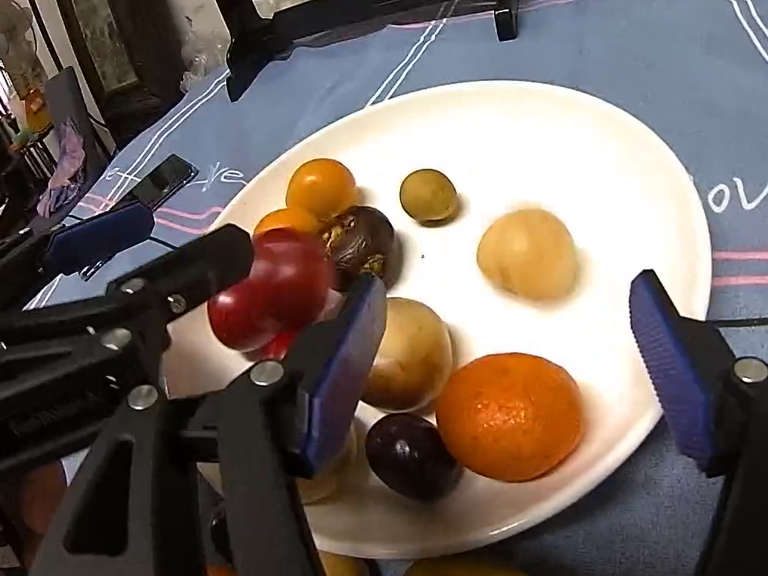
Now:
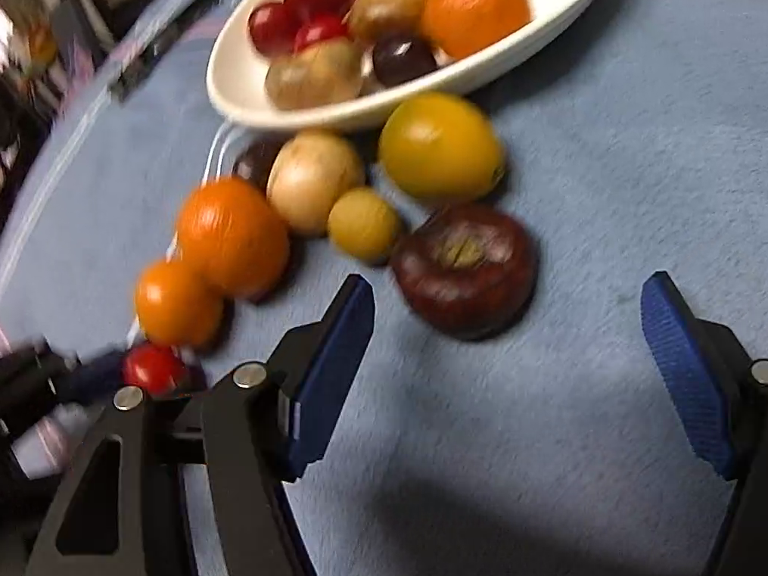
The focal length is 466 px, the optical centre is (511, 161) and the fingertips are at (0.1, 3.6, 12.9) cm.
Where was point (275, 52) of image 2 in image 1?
[242, 347]
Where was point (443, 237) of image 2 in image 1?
out of view
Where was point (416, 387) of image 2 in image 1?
out of view
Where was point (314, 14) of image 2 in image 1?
[283, 328]
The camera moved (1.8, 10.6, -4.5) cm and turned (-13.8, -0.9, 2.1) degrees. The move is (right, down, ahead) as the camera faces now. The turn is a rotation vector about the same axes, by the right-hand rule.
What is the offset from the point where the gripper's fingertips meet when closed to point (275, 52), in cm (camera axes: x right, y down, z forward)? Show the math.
In image 1: (242, 347)
Lens distortion: too large to triangulate
Estimated depth ~ 23.6 cm
Right of the camera ~ -13.4 cm
Down from the camera ~ -6.2 cm
Offset = (right, down, depth) - fingertips = (-13.4, -6.2, 23.6) - (0.1, 3.6, 12.9) = (-13.5, -9.8, 10.7) cm
Between the fingers? no
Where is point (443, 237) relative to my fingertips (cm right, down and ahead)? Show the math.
In image 1: out of view, so can't triangulate
Estimated depth ~ 13.5 cm
Right of the camera = (x - centre x) * depth / focal length = (443 - 511) * 13.5 / 466 = -2.0 cm
Down from the camera = (y - centre y) * depth / focal length = (237 - 161) * 13.5 / 466 = 2.2 cm
Offset = (right, down, depth) - fingertips = (-2.0, 2.2, 13.5) - (0.1, 3.6, 12.9) = (-2.1, -1.4, 0.6) cm
Between the fingers? maybe
